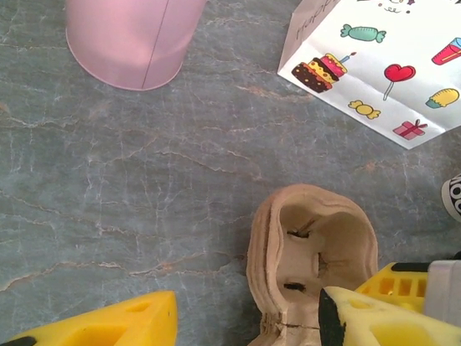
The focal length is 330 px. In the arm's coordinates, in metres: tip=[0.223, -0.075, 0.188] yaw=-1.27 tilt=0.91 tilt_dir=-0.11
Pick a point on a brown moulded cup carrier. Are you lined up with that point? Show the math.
Brown moulded cup carrier: pixel (312, 237)
Where the gripper would land if lowered straight down: (140, 305)
Offset right in the image ≈ 0.143 m
Offset up in the image ≈ 0.058 m
Image right, in the arm's axes = (cos(yaw), sin(yaw)) = (cos(-1.27), sin(-1.27)) = (0.296, -0.955)
Image up, in the arm's axes = (-sin(yaw), cos(yaw)) = (0.955, 0.296)
Move = offset right × image right + offset up × image up = 0.143 × (0.296, -0.955) + 0.058 × (0.955, 0.296) = (0.098, -0.119) m
New position = tip + move = (0.223, -0.075) + (0.098, -0.119) = (0.321, -0.194) m
Distance to move = √(0.098² + (-0.119)²) = 0.154 m
Lined up (within 0.02 m)? 0.154 ≥ 0.02, so no
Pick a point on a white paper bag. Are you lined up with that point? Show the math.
White paper bag: pixel (411, 57)
Where the gripper would land if lowered straight down: (140, 305)
Offset right in the image ≈ 0.214 m
Offset up in the image ≈ 0.224 m
Image right, in the arm's axes = (cos(yaw), sin(yaw)) = (cos(-1.27), sin(-1.27)) = (0.296, -0.955)
Image up, in the arm's axes = (-sin(yaw), cos(yaw)) = (0.955, 0.296)
Move = offset right × image right + offset up × image up = 0.214 × (0.296, -0.955) + 0.224 × (0.955, 0.296) = (0.277, -0.138) m
New position = tip + move = (0.223, -0.075) + (0.277, -0.138) = (0.500, -0.213) m
Distance to move = √(0.277² + (-0.138)²) = 0.309 m
Lined up (within 0.02 m)? 0.309 ≥ 0.02, so no
